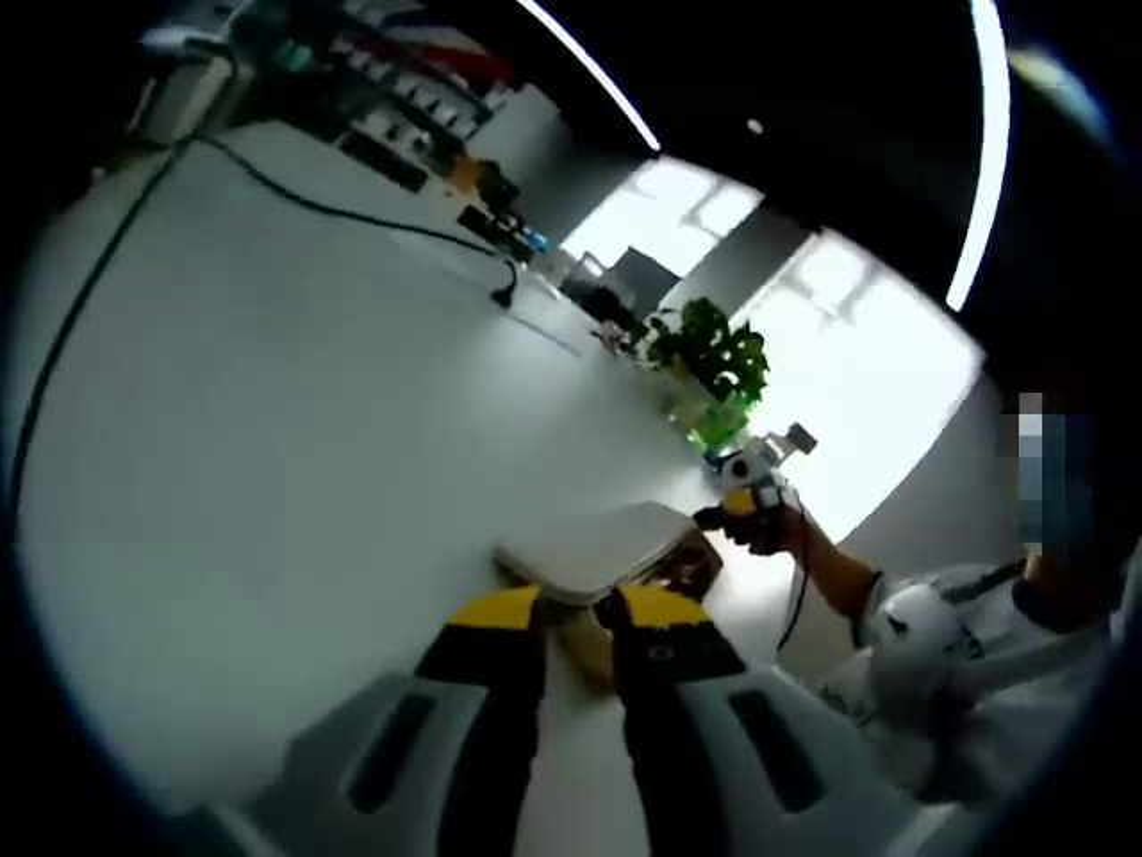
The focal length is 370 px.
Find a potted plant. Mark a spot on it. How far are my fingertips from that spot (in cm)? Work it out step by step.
Where the fingertips would meet: pixel (574, 569), depth ≈ 12.4 cm
Potted plant: pixel (719, 365), depth ≈ 101.2 cm
Ahead = object depth - fingertip depth = 101.2 - 12.4 = 88.8 cm
Right of the fingertips ≈ 39.7 cm
Down from the fingertips ≈ -22.2 cm
Straight-line distance = √(ahead² + right² + down²) = √(88.8² + 39.7² + (-22.2)²) = 99.8 cm
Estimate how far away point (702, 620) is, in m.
0.09
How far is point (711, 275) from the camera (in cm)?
288.3
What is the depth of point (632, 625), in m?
0.09
